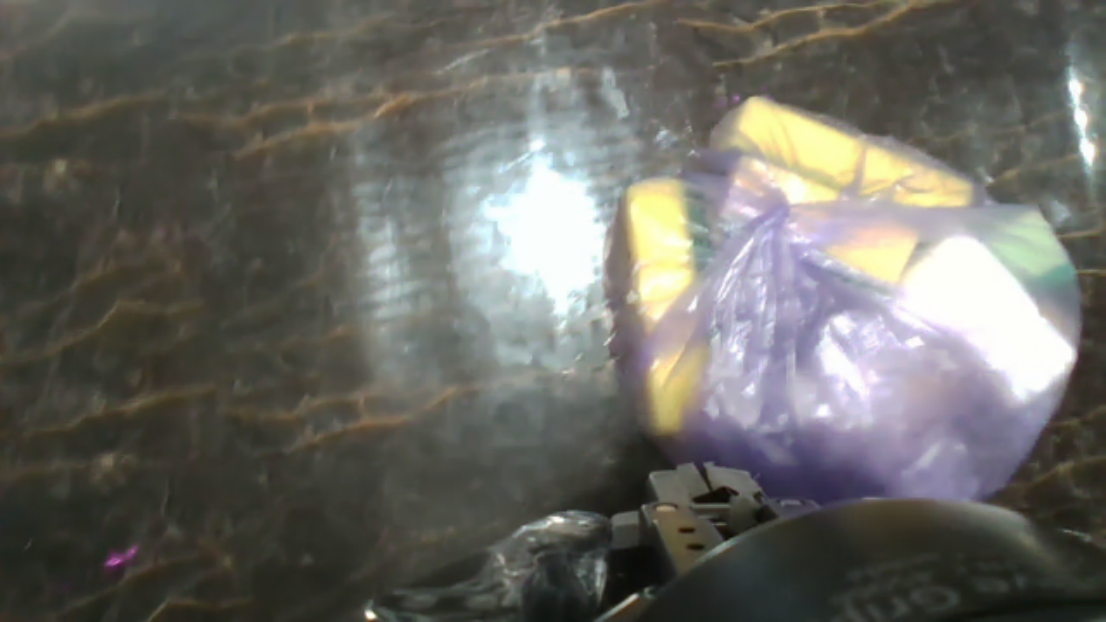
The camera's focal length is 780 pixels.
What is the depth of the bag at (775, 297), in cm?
28.7
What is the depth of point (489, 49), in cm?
39.4
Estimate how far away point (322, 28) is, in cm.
39.6
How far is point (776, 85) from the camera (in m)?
0.391
